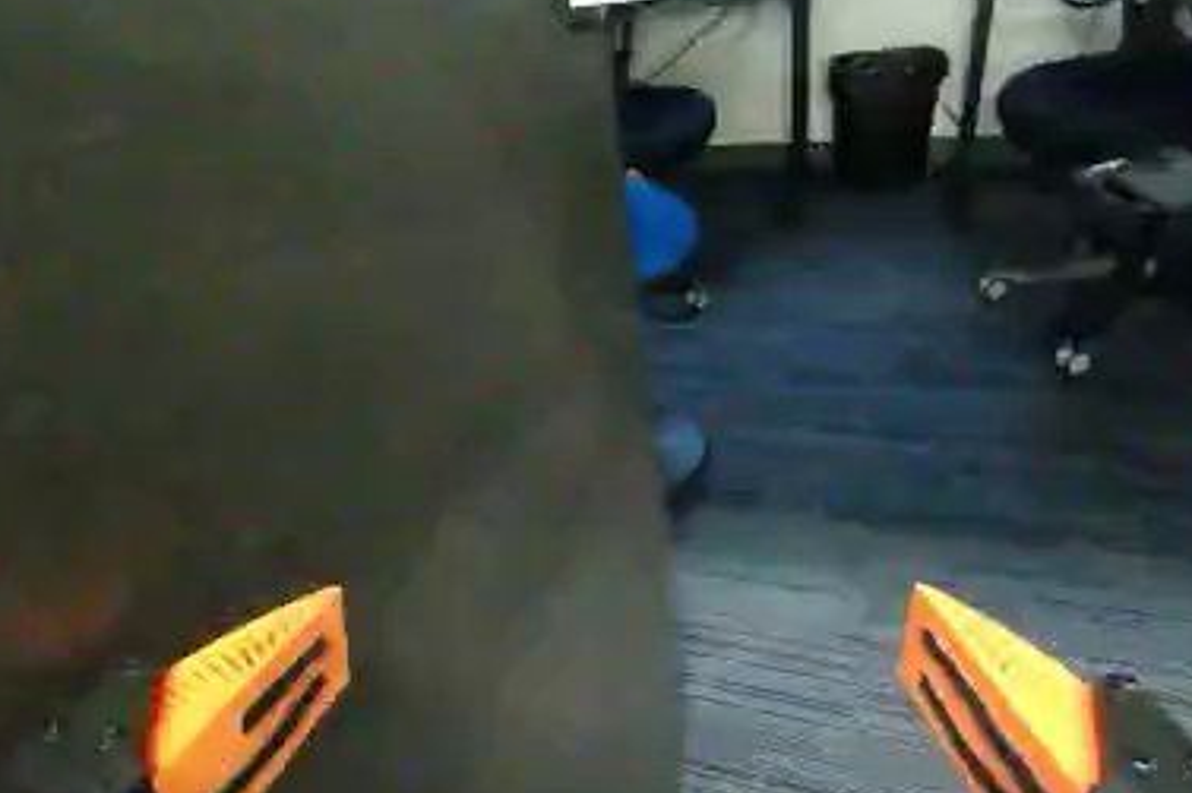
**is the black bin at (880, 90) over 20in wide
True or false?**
False.

